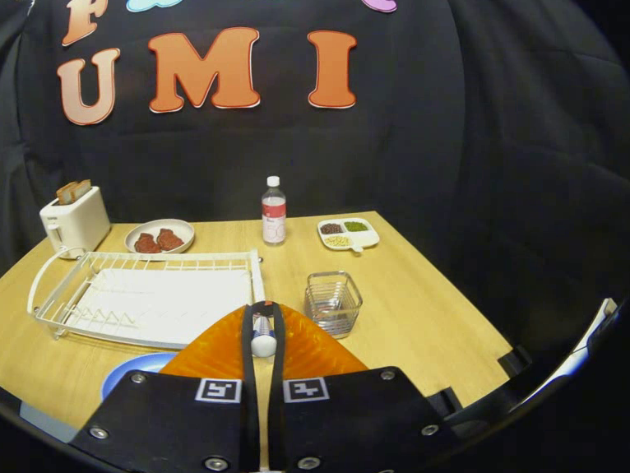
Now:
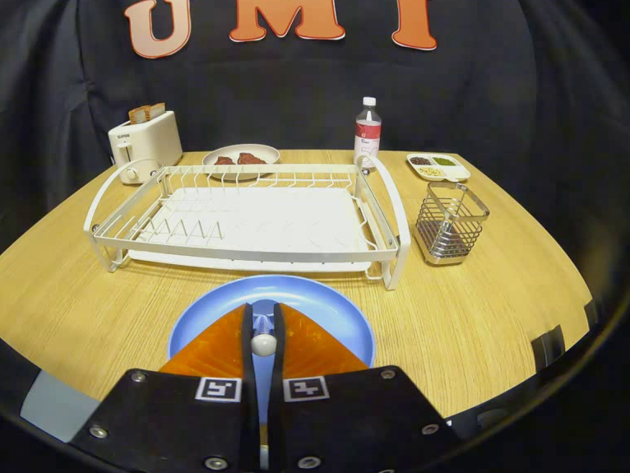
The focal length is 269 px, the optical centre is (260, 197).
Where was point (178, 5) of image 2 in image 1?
[103, 68]
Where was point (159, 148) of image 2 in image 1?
[86, 229]
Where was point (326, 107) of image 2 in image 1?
[241, 178]
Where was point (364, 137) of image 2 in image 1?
[269, 217]
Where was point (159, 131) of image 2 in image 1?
[84, 211]
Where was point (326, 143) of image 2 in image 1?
[242, 214]
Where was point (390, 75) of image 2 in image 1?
[304, 139]
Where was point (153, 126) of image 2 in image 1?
[78, 208]
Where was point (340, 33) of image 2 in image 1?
[255, 100]
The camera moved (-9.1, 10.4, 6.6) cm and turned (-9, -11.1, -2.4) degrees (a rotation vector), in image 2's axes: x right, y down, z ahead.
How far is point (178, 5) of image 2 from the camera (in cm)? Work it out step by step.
Match in image 1: (103, 68)
Lens distortion: too large to triangulate
Estimated depth ≈ 61.5 cm
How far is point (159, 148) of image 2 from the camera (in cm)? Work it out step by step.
Match in image 1: (86, 229)
Lens distortion: too large to triangulate
Estimated depth ≈ 60.4 cm
